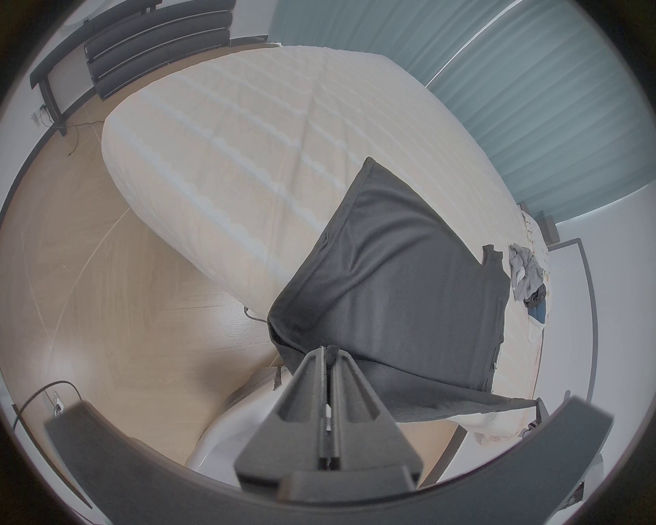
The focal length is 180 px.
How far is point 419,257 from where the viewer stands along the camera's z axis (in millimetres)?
278

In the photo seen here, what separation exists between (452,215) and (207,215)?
482 mm

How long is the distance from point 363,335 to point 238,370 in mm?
502

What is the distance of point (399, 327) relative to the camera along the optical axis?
23.3 centimetres

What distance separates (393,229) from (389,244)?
0.097ft

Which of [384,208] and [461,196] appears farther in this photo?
[461,196]

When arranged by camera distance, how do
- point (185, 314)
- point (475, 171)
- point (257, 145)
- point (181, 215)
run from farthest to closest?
point (475, 171) → point (185, 314) → point (257, 145) → point (181, 215)

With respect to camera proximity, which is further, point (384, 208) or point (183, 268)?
point (183, 268)

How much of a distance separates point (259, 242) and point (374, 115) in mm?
412

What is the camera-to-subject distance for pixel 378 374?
20.3 cm

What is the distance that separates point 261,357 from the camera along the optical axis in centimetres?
51.9

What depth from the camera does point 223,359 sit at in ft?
1.564

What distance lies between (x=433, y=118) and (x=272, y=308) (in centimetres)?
87.6

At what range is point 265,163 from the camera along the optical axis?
21.4 cm

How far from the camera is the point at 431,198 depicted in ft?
1.118

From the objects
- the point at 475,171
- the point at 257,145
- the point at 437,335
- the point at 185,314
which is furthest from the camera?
the point at 475,171

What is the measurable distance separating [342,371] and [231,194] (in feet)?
0.705

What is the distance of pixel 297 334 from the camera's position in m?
0.190

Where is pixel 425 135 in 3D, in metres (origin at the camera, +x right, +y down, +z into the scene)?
(0.300, -0.388, 0.427)

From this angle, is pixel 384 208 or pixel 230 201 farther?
pixel 384 208

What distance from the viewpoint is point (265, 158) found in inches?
8.49

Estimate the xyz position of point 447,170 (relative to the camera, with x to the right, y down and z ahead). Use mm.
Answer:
(352, -269, 420)

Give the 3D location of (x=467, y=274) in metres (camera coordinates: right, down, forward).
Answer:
(0.314, 0.028, 0.331)
